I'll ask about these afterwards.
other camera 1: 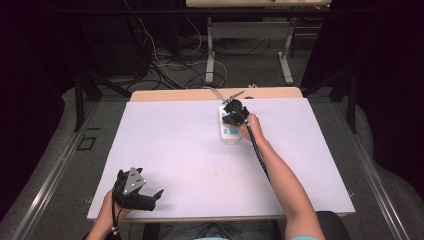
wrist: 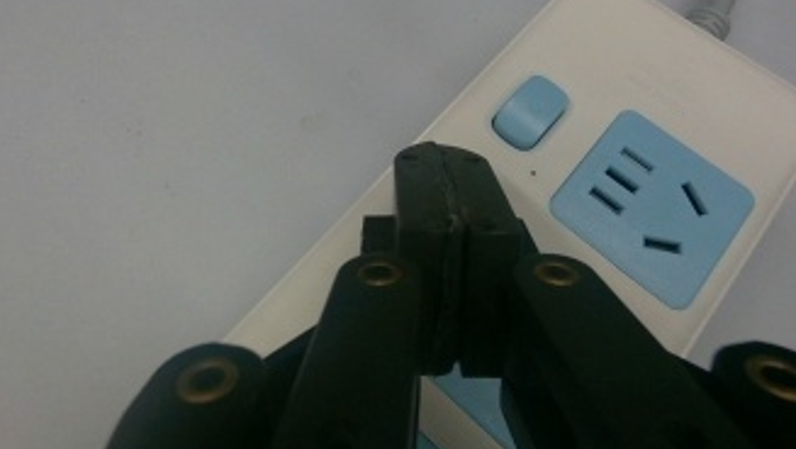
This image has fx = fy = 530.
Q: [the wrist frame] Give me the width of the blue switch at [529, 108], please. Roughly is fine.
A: Just about 0.01 meters.
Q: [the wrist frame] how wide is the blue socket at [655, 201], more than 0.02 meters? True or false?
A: true
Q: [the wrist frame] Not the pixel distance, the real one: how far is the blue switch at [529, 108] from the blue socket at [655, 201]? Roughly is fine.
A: Somewhere around 0.03 meters.
